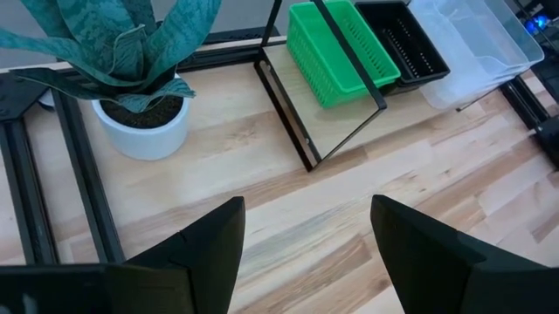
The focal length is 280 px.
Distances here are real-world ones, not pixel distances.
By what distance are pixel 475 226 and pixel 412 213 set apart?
1.706 feet

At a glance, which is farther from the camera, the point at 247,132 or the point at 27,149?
the point at 247,132

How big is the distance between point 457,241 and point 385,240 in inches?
1.08

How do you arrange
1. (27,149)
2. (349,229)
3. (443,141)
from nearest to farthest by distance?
(27,149) < (349,229) < (443,141)

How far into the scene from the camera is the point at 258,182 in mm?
396

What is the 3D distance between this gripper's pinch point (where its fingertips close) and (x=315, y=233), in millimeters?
299

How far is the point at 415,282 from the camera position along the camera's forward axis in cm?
7.6

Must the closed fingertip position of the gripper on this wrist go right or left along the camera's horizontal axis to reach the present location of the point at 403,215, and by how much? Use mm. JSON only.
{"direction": "right", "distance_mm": 26}

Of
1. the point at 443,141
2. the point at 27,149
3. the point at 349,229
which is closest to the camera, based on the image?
the point at 27,149

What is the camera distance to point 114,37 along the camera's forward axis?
0.25m

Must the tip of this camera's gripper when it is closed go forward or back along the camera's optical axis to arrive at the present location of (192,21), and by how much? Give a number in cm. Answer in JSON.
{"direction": "forward", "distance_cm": 13.2}

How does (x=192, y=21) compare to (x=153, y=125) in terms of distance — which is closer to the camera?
(x=192, y=21)

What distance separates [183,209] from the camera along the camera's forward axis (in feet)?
1.15

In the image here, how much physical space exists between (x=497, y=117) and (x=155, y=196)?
735mm

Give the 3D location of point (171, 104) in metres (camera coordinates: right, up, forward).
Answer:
(-0.125, 0.063, 0.319)

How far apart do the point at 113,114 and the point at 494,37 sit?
2.053 feet

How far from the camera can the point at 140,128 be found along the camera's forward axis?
30.4cm

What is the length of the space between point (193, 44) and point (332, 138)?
23.3 centimetres

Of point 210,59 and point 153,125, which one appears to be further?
point 210,59

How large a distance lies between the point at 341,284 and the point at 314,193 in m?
0.13

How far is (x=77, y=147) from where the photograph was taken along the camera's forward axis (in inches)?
12.87

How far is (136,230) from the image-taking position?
0.33 metres

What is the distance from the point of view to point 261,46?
1.422ft

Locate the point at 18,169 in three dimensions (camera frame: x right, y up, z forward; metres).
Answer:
(-0.283, -0.011, 0.301)

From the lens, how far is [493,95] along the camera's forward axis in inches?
26.69

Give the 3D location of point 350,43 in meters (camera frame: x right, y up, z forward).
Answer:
(0.106, 0.181, 0.438)

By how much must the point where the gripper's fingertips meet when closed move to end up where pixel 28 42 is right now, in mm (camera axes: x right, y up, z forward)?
(-170, 93, 66)
